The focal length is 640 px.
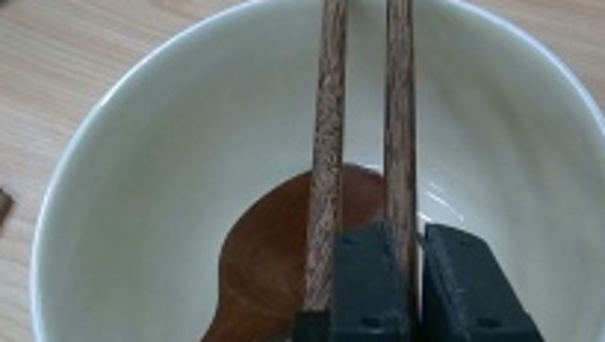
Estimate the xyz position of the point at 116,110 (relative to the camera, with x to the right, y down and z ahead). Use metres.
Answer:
(-0.043, -0.014, 0.155)

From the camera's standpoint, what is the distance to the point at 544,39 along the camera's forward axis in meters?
0.223

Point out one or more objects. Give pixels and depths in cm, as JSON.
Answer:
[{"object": "spoon", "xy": [252, 272], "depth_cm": 15.1}]

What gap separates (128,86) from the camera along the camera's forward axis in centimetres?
15.5

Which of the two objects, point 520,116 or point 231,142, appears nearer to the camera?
point 520,116

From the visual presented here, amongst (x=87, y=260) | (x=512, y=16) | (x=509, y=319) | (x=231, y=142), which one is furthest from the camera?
(x=512, y=16)

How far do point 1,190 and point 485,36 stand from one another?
0.176 m

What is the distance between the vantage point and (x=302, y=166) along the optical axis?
18.7cm

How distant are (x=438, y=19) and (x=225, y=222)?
0.078m

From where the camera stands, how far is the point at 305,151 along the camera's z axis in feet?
0.611

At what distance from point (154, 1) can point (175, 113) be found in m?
0.124

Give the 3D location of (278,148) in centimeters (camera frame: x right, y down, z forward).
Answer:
(-0.6, -0.6, 18.3)

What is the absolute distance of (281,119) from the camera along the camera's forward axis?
180mm

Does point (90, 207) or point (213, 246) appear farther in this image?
point (213, 246)

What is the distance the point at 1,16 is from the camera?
28.7 centimetres

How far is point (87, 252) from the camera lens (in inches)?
5.77

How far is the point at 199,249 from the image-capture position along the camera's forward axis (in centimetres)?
17.5

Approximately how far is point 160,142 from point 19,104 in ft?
0.396
